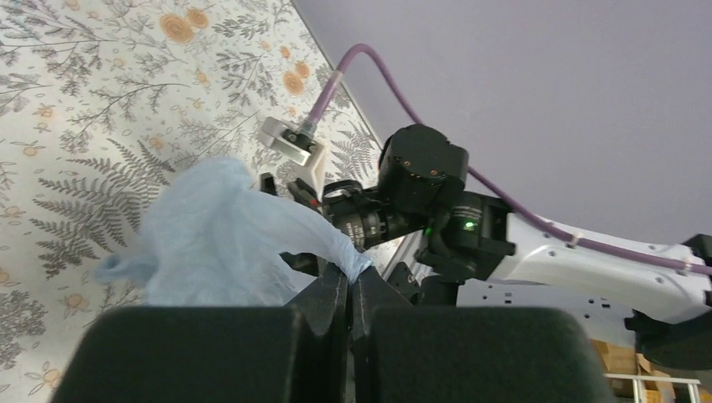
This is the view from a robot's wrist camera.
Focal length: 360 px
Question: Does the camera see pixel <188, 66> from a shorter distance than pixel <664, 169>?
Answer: yes

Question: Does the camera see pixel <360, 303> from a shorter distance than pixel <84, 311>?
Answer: yes

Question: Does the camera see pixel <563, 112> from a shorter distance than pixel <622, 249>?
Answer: no

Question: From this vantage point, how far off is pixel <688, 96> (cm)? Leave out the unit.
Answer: 51.2

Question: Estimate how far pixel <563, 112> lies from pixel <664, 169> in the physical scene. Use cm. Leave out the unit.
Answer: 18.1

